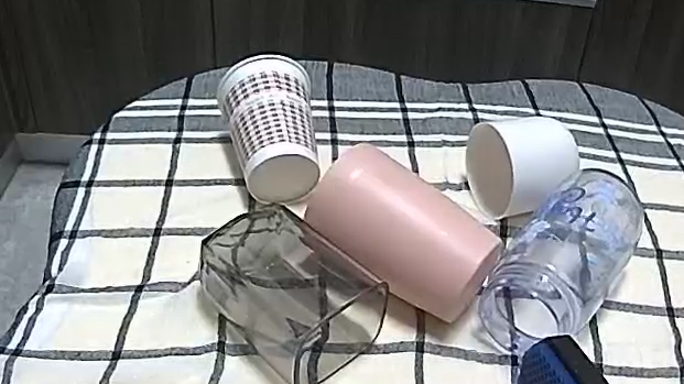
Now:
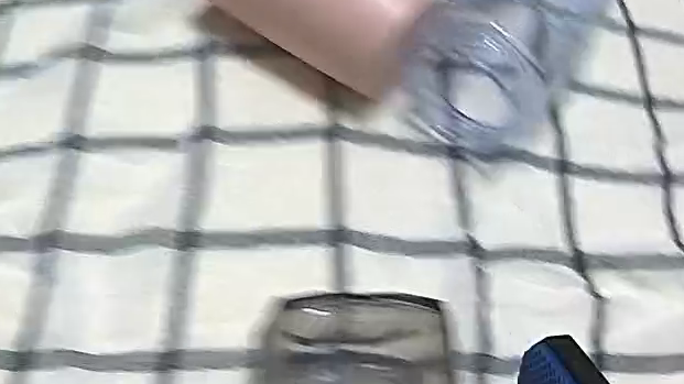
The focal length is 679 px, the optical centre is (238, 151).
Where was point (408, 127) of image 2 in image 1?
[478, 342]
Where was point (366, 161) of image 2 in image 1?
[447, 369]
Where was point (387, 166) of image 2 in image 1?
[463, 372]
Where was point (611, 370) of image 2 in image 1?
out of view
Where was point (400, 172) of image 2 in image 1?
[473, 376]
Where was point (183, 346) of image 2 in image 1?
out of view
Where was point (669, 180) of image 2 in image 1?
out of view
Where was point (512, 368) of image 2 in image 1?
out of view
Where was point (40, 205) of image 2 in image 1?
out of view
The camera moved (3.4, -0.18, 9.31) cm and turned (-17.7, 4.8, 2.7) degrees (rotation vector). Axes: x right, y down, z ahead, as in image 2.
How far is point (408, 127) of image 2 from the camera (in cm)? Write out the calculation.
In image 1: (478, 342)
Lens distortion: too large to triangulate
Estimated depth ≈ 31.3 cm
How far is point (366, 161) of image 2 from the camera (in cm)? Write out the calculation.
In image 1: (447, 369)
Lens distortion: too large to triangulate
Estimated depth ≈ 30.2 cm
